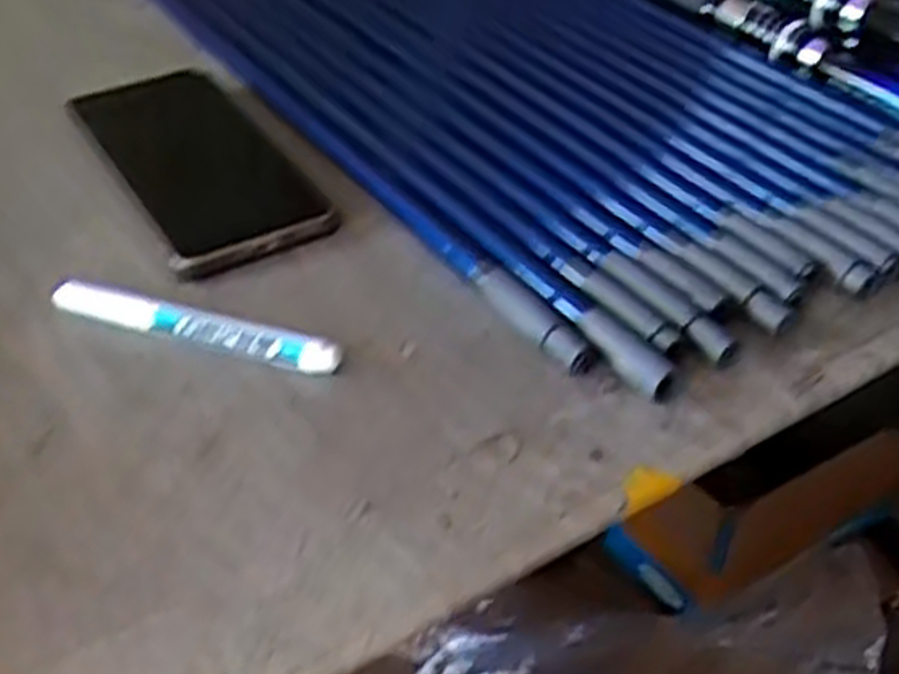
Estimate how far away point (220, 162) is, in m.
0.484
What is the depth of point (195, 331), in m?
0.398
